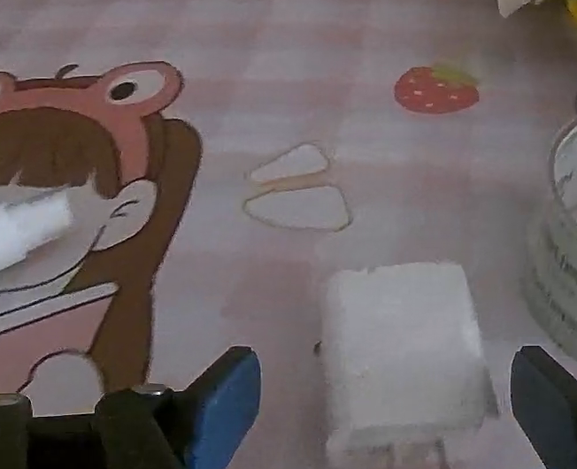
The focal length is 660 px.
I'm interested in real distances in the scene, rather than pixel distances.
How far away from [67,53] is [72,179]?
105 millimetres

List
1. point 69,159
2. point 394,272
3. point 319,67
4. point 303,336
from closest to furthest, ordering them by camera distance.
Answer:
1. point 394,272
2. point 303,336
3. point 69,159
4. point 319,67

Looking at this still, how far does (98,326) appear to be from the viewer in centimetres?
20.8

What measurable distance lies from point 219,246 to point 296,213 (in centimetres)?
3.0

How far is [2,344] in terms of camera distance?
20.6 cm

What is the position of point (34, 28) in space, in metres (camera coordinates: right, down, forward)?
(-0.153, -0.117, 0.356)

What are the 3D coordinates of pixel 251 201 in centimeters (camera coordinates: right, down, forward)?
(-1.3, -1.2, 23.9)

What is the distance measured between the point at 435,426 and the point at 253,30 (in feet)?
0.77

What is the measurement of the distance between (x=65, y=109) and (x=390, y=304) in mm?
196

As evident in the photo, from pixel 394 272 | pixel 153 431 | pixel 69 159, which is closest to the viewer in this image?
pixel 153 431

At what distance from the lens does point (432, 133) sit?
0.834 ft

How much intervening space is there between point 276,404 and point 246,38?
199mm

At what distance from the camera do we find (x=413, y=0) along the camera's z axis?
13.02 inches

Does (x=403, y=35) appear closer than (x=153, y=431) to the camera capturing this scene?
No

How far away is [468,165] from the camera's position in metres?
0.24

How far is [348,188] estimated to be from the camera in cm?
23.9

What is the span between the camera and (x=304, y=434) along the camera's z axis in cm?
17.5

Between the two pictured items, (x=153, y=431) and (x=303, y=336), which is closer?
(x=153, y=431)

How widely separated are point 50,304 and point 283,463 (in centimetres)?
9.9

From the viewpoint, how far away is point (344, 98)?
27.6 centimetres

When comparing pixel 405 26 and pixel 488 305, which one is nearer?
pixel 488 305

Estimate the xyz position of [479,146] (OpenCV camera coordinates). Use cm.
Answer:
(7.3, -3.4, 24.7)

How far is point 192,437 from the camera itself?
0.10m
